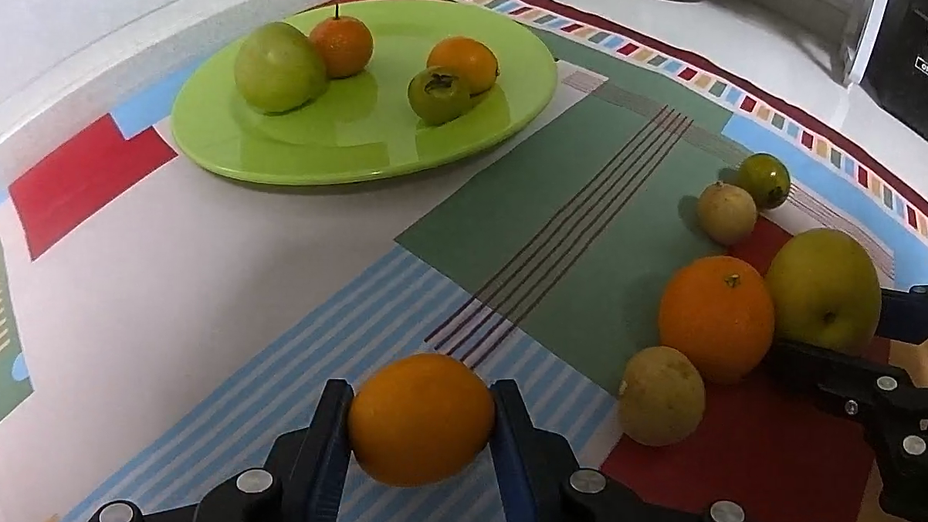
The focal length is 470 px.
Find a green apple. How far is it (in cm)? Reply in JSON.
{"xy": [281, 73], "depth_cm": 22.2}
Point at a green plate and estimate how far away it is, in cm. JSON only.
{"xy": [363, 129], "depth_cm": 23.1}
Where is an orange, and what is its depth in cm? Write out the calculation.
Pixel: (423, 415)
Edge pixels: (358, 461), (480, 379)
Size in the image = √((480 - 358)² + (461 - 379)²) = 147 px
Physical size ≈ 3.4 cm
Distance from the camera = focal length × physical size / size in the image = 470 × 3.4 / 147 = 10.9 cm
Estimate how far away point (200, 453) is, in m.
0.133
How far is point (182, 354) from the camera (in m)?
0.157
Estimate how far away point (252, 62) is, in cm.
21.7
